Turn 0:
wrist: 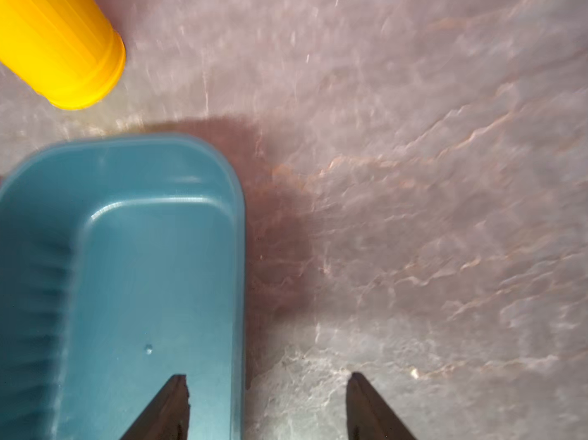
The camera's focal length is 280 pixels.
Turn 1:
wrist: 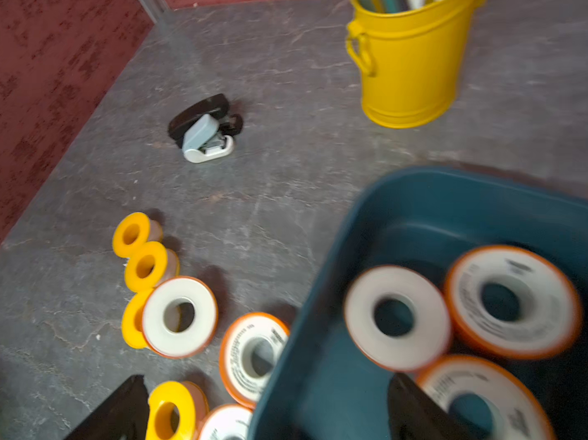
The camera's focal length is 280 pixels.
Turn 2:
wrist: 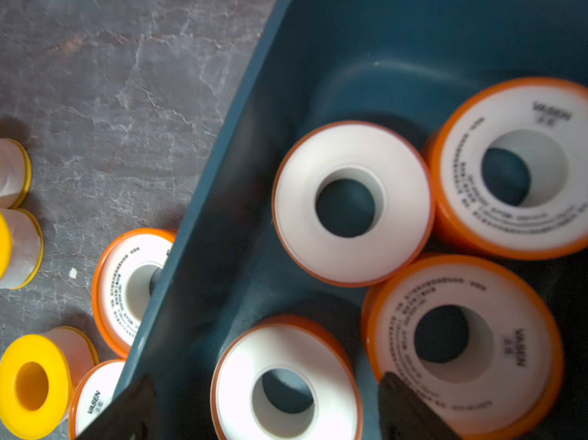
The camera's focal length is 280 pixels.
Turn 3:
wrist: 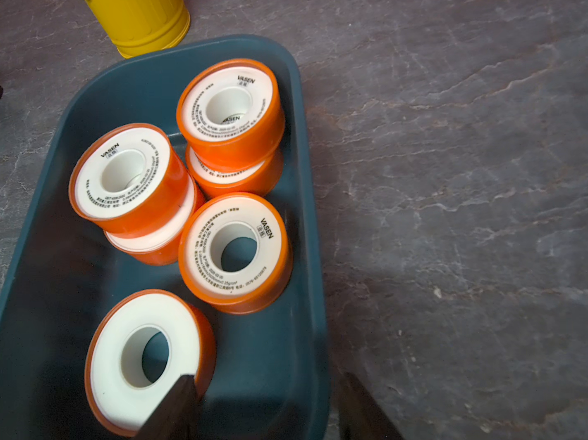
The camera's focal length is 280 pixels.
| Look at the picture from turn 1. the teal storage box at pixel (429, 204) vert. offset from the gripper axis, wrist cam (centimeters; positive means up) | +0.8 |
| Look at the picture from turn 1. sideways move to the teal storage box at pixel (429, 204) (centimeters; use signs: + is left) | -13.0 |
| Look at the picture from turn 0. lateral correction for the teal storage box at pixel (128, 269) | left |
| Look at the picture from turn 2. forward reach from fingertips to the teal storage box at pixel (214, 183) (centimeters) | 4.0 |
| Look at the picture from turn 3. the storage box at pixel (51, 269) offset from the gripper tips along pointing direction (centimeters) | 7.7 |
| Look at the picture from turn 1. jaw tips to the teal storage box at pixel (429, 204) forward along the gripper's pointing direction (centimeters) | 14.6 |
